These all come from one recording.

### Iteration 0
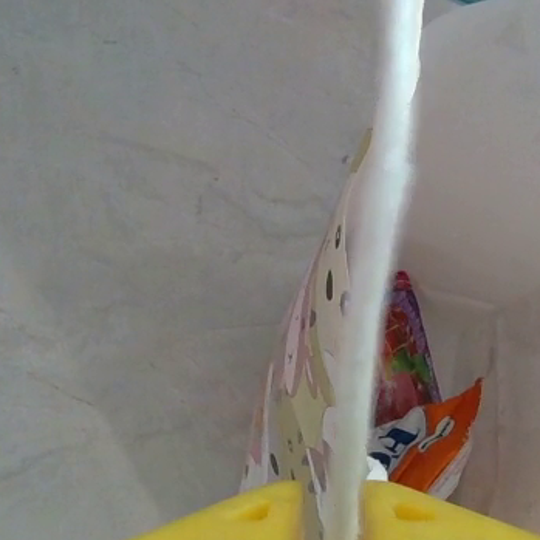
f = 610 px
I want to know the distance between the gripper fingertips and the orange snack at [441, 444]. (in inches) 7.9

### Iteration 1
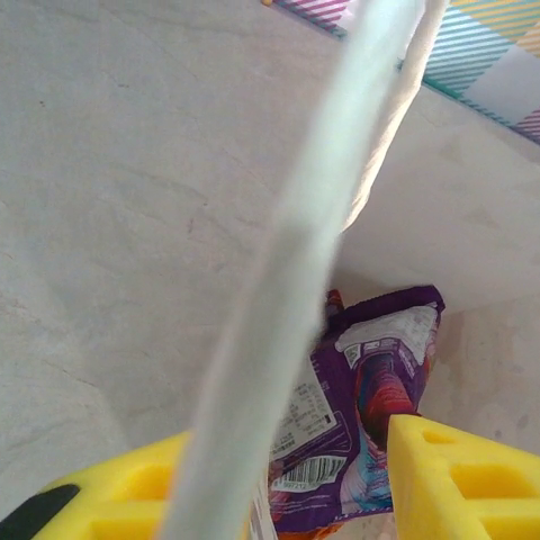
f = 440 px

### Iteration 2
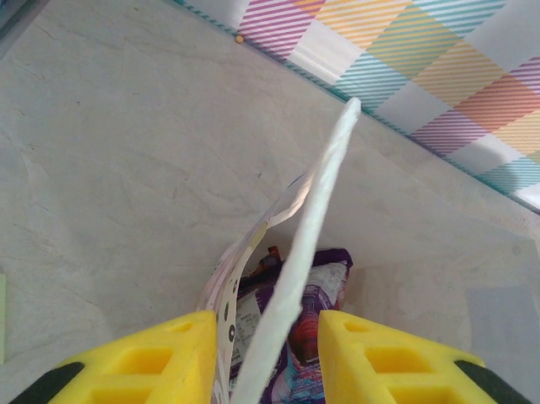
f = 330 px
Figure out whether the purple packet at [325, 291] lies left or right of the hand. right
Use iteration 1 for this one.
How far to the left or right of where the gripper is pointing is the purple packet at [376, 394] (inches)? 1.1 right
